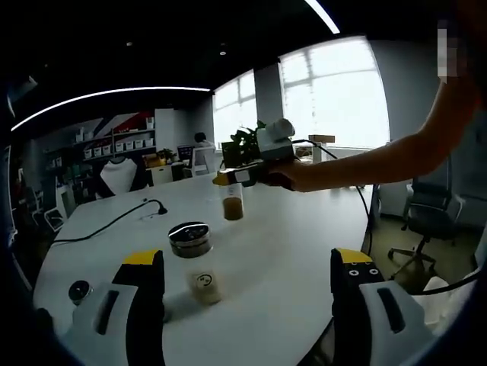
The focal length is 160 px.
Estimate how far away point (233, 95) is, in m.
3.432
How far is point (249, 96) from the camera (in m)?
3.081
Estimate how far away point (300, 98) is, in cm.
230.2
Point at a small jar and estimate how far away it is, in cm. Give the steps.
Position in the image: (232, 197)
Endpoints: (222, 203), (242, 201)
Size in pixels = sqrt((242 - 222)^2 + (203 - 201)^2) = 20 px
Real size ≈ 4.7 cm
Depth = focal length * real size / size in pixels = 160 * 4.7 / 20 = 37.6 cm
